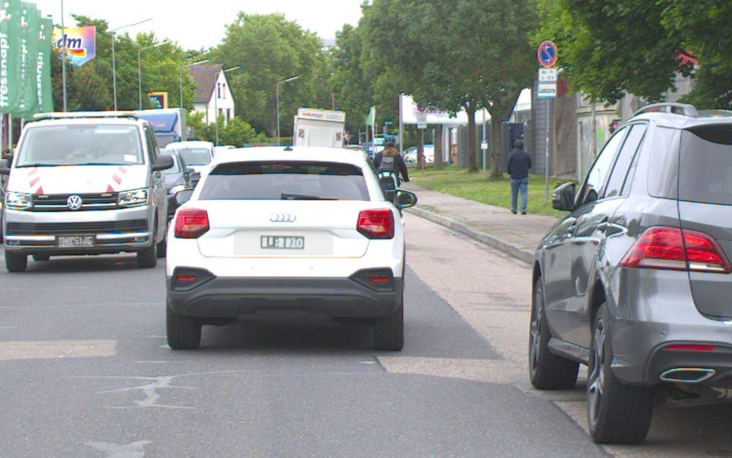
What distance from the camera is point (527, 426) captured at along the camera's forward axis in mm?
13231

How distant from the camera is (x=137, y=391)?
14.6 meters

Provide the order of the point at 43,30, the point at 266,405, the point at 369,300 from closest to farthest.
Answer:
the point at 266,405 < the point at 369,300 < the point at 43,30

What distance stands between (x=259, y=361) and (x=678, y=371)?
5673 mm

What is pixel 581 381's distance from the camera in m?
15.0

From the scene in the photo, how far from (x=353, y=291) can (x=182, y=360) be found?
134 centimetres

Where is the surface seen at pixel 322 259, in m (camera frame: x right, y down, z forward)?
(-0.31, 0.21, 16.69)

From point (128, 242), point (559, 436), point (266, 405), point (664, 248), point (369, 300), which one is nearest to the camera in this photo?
point (664, 248)

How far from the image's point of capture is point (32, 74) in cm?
7926

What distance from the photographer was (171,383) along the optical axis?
15.2 meters

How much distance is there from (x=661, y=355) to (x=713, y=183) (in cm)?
86

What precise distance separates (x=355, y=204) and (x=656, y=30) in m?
26.1

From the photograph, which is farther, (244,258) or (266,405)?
(244,258)

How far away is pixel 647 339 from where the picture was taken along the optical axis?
11.5 metres

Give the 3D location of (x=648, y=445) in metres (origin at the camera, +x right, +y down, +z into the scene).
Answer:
(1.43, 1.09, 12.00)

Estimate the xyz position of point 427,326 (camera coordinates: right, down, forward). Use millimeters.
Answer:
(523, 825, 20160)

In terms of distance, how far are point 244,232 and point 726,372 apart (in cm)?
606

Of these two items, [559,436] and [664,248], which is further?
[559,436]

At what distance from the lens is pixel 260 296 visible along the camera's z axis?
1666cm

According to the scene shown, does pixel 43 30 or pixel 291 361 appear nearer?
pixel 291 361

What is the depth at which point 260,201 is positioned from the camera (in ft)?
55.1

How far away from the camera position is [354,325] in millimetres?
17223

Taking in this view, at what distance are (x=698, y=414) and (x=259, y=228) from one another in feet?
17.1
